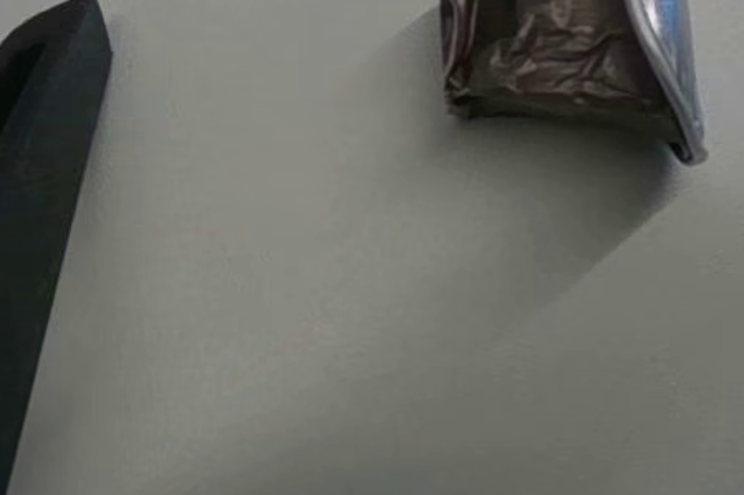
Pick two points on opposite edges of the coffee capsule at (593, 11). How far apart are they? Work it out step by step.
Actual size ~ 2.7 cm
Edges: (440, 32), (686, 0)
Size in the image = sqrt((686 - 440)**2 + (32 - 0)**2) = 248 px
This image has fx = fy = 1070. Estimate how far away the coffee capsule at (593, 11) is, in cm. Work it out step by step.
Distance from the camera = focal length * actual size / size in the image = 1070 * 2.7 / 248 = 11.6 cm
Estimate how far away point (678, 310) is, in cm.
12.3
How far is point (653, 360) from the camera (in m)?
0.12
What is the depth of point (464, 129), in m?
0.13
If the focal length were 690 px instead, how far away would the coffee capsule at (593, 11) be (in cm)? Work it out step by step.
Distance from the camera = focal length * actual size / size in the image = 690 * 2.7 / 248 = 7.5 cm
